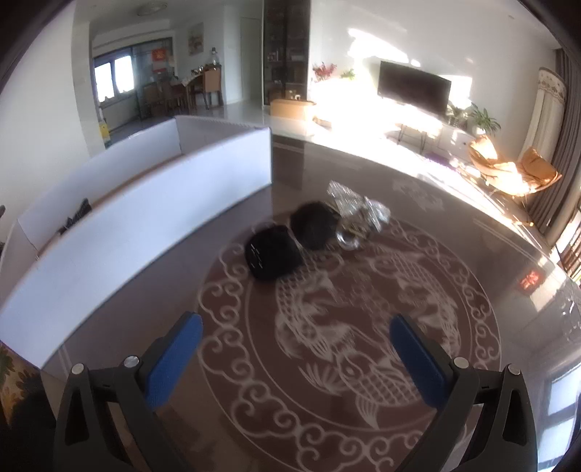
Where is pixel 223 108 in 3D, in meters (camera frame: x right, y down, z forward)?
(-1.359, -2.662, 3.421)

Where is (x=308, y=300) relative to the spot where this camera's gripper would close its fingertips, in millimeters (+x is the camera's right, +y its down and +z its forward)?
(12, 15, 97)

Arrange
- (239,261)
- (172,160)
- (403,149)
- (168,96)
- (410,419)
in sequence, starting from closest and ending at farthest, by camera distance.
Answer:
(410,419) < (239,261) < (172,160) < (403,149) < (168,96)

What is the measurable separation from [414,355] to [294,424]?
126 millimetres

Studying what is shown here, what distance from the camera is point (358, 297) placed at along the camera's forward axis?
0.229 metres

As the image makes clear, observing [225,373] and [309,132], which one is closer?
[225,373]

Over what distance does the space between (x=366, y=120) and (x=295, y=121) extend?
97.3 centimetres

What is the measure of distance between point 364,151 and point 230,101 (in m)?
3.196

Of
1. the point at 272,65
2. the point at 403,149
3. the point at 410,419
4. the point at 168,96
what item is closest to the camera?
the point at 410,419

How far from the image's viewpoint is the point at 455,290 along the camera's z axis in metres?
0.233

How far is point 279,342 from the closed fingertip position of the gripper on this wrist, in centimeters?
8.3

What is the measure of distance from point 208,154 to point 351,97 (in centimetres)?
305.5

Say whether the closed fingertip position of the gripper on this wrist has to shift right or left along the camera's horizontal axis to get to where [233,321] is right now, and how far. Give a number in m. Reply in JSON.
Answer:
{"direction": "left", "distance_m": 0.063}

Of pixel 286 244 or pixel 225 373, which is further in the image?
pixel 286 244

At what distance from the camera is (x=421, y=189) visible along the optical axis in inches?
16.08

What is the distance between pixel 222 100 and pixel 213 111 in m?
0.493

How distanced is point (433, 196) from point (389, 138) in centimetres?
253.1

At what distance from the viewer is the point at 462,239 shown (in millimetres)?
303

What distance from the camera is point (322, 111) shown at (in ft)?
9.012

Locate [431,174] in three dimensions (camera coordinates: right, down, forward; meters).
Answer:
(1.274, -0.707, 1.734)

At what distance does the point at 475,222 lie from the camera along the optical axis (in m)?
0.342

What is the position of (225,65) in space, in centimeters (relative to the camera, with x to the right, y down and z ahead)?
(-133.4, -347.2, 296.2)

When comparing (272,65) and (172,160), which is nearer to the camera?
(172,160)

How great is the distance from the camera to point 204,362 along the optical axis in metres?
0.174

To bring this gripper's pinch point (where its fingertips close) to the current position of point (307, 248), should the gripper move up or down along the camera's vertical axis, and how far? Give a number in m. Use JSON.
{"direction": "up", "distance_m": 0.037}

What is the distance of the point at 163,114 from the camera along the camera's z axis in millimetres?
3538

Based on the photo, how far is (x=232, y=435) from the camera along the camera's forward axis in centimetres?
13.0
